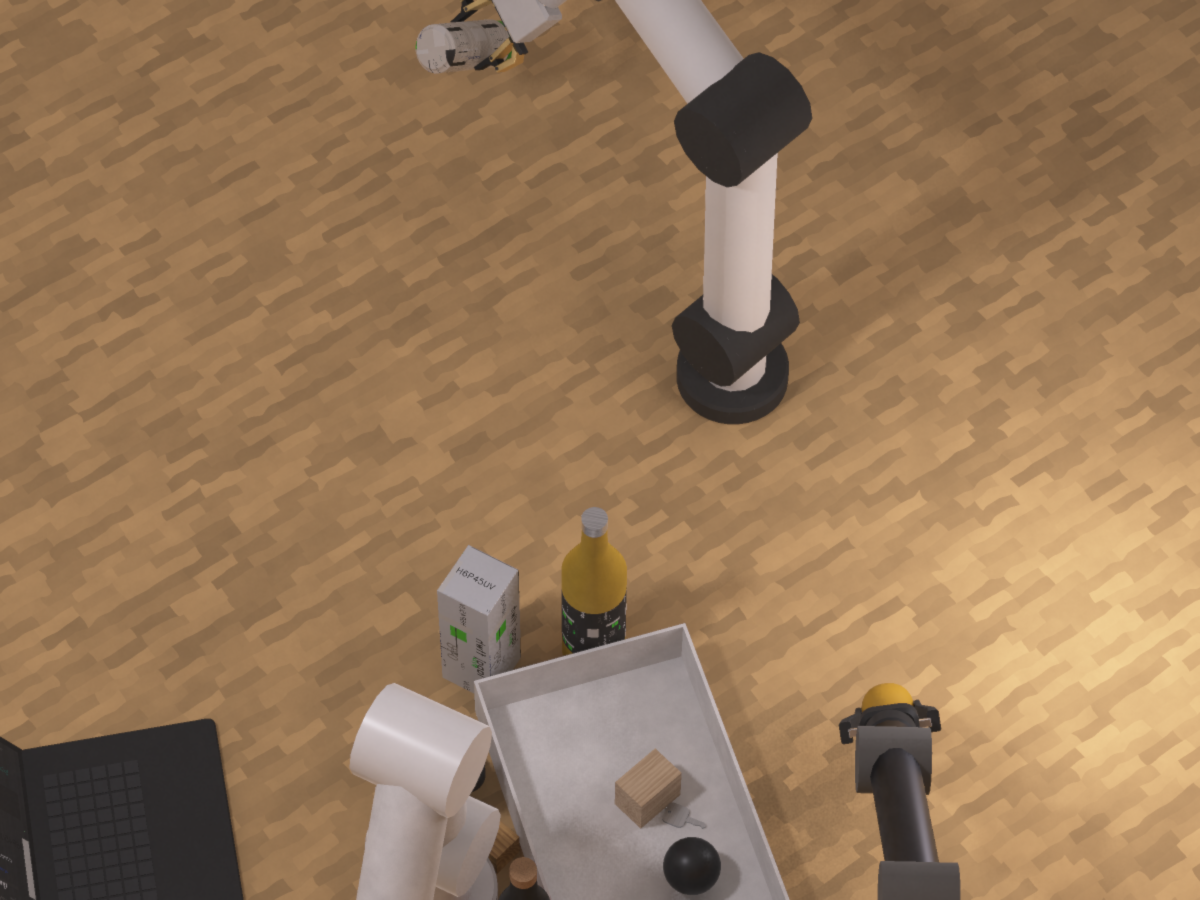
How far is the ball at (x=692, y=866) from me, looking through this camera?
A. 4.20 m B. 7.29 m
A
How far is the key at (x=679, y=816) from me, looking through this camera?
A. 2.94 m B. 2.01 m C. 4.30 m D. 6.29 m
C
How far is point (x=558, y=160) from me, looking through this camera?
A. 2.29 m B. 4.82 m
B
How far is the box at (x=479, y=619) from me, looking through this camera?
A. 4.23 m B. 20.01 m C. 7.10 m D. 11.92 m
A
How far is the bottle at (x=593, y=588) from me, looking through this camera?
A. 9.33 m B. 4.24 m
B
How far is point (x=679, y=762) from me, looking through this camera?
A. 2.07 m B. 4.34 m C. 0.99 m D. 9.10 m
B
